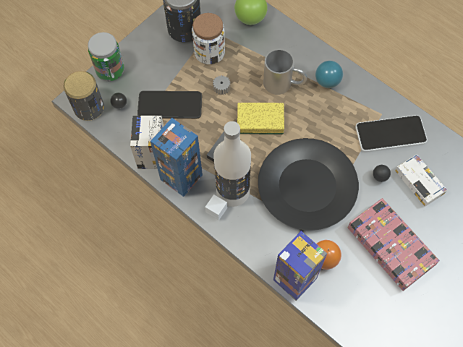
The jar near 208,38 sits 1.5 meters from the camera.
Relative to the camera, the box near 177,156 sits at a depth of 1.3 meters.
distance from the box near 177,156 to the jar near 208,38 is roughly 0.4 meters
